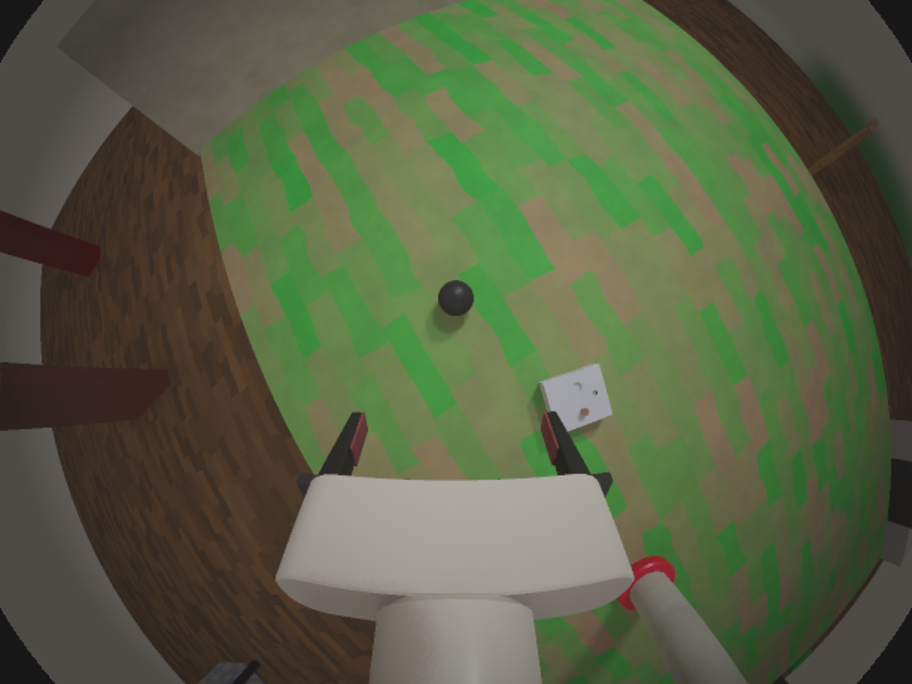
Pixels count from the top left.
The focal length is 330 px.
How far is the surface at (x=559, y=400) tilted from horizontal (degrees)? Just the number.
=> 0
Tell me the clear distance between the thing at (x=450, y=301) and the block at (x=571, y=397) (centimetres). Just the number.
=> 11.2
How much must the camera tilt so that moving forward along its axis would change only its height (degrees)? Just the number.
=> 6
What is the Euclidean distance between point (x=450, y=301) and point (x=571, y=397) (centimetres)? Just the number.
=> 16.5
